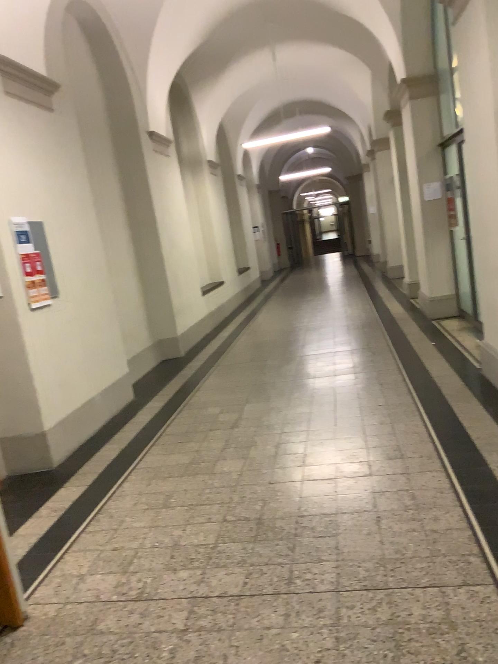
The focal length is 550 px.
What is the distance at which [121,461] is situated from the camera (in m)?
4.01

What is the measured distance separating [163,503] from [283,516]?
2.52 ft

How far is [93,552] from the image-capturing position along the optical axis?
282 cm

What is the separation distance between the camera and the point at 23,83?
13.9 ft

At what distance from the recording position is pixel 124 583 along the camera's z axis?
2.51 m

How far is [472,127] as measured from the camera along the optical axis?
13.8 feet

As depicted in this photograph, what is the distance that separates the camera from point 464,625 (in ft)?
6.40

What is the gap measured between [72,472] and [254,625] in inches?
88.8

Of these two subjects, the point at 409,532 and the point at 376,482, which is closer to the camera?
the point at 409,532

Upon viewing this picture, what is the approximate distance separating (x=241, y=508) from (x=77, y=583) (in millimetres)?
916

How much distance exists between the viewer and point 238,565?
251 centimetres

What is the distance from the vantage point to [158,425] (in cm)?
471

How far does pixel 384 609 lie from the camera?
209 centimetres

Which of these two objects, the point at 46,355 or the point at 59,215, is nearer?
the point at 46,355

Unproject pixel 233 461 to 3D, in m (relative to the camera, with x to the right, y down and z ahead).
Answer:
(-0.10, 0.92, 3.70)

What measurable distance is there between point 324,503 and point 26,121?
3492mm

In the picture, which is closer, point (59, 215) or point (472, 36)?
point (472, 36)

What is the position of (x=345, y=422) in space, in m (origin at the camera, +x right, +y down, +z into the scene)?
(0.72, 0.73, 4.07)

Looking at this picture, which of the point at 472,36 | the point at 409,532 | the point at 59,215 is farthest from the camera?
the point at 59,215

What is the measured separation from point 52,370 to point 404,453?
265 cm

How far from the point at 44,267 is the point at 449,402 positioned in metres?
3.15

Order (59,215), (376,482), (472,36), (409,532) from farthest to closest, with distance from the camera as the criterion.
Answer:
(59,215), (472,36), (376,482), (409,532)

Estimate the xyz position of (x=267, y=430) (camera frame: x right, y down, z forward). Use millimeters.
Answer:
(146, 801, 4164)
